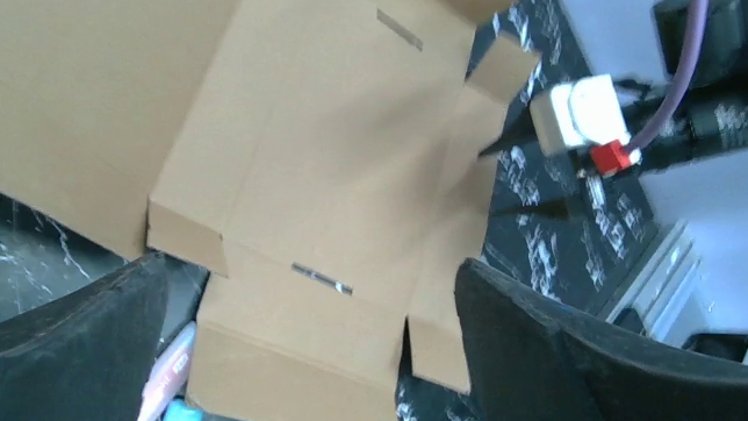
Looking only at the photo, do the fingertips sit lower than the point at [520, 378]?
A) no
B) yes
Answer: A
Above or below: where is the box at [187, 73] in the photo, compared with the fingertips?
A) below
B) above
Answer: B
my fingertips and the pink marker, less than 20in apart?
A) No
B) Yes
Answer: B
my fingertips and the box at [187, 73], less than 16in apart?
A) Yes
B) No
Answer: A
